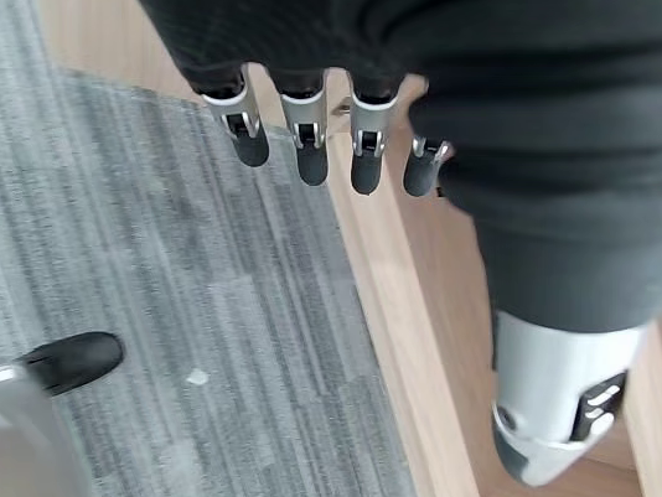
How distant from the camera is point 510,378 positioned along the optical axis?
0.071 m

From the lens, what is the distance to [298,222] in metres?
0.739

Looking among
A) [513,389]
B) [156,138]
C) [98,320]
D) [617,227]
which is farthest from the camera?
[156,138]

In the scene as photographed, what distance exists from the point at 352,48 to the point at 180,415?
62.0 cm

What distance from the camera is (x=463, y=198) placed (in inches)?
2.53

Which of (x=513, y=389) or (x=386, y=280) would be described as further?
(x=386, y=280)

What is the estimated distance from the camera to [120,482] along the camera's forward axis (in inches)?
20.26

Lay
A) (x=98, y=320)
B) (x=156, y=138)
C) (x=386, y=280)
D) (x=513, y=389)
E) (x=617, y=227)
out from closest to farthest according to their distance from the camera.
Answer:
(x=617, y=227), (x=513, y=389), (x=98, y=320), (x=156, y=138), (x=386, y=280)

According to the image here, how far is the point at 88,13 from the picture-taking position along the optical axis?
470 millimetres

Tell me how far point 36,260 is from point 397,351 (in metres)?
0.579

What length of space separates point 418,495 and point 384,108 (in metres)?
0.823

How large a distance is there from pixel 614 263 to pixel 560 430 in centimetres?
3.5

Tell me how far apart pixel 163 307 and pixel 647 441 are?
2.091ft

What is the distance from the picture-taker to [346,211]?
74.7 centimetres

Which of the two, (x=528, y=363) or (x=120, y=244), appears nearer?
(x=528, y=363)

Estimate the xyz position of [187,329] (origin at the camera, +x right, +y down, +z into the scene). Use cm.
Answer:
(-22.4, 12.7, 60.2)

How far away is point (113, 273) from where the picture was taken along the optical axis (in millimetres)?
568

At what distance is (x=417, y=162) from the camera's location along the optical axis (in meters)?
0.156

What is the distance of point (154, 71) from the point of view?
56.9 centimetres

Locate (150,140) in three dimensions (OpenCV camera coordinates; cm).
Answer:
(-28.2, -16.7, 63.4)

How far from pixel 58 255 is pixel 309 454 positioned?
499 mm

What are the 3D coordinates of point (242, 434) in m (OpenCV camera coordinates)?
(-0.144, 0.303, 0.607)

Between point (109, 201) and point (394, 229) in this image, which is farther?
point (394, 229)
